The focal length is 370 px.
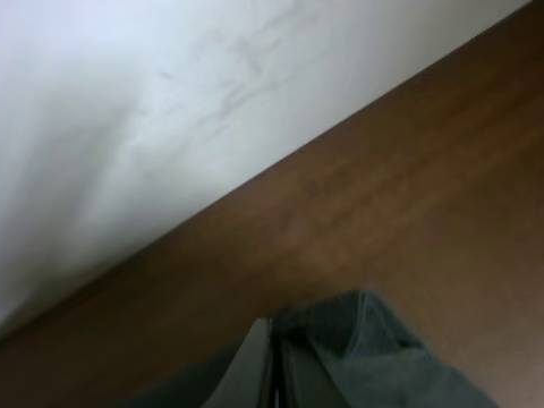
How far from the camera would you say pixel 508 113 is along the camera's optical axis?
41.4cm

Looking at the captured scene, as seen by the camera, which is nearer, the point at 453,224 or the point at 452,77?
the point at 453,224

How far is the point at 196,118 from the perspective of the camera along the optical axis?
1.073 feet

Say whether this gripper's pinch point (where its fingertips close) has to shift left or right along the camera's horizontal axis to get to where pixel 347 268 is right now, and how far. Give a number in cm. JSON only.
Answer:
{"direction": "right", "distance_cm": 8.2}

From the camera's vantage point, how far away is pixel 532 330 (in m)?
0.340

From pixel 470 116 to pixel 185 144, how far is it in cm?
32.7

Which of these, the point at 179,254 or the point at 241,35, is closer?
the point at 241,35

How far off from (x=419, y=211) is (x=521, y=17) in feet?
0.942

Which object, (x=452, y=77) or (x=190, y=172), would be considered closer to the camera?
(x=190, y=172)

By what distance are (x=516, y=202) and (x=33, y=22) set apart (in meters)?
0.440

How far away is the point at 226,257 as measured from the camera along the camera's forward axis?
0.440m

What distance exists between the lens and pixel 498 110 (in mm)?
418

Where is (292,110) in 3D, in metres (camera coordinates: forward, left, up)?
(0.389, -0.022, 0.099)

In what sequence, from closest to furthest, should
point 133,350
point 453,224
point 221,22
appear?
point 221,22, point 453,224, point 133,350

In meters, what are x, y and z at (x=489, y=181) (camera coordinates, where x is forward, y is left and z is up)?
(0.394, -0.236, 0.024)

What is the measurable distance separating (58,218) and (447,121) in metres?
0.429

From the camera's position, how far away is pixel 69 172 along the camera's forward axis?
307mm

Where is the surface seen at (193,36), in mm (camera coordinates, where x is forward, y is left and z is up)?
(261, 56, 119)

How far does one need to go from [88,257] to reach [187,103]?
23.4cm

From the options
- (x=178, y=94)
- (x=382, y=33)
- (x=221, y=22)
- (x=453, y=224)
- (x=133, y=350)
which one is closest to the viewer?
(x=221, y=22)

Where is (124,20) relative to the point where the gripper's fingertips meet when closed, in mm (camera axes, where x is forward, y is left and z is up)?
(133, 93, 149)

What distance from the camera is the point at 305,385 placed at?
0.197 feet

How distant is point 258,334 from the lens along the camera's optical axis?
0.080 m

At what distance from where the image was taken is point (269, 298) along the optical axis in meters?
0.412

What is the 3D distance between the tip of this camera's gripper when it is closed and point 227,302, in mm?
340

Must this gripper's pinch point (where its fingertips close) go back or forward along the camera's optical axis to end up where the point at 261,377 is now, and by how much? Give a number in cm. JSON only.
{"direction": "back", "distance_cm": 3.1}

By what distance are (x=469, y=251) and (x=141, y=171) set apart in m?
0.339
